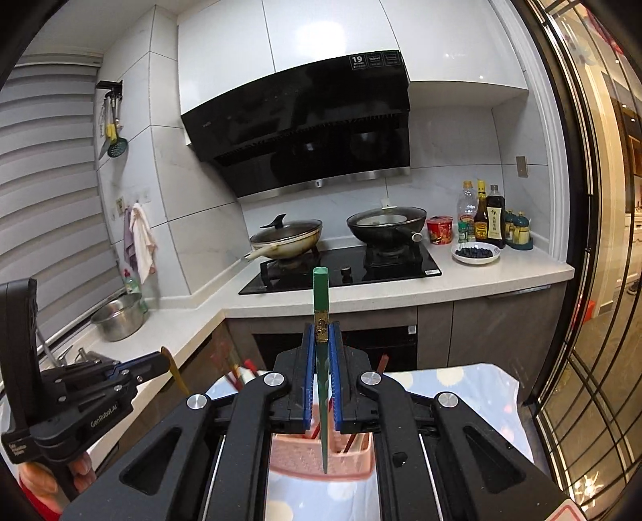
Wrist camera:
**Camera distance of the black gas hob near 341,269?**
88.0 cm.

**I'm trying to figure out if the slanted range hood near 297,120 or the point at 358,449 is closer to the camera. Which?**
The point at 358,449.

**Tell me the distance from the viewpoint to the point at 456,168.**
104.3 cm.

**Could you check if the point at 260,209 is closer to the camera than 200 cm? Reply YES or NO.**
YES.

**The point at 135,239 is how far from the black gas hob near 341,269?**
82.3 cm.

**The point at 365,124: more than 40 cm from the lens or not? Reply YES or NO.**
YES.

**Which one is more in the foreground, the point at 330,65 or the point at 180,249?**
The point at 330,65.

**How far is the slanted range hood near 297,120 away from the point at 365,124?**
27.8 cm.

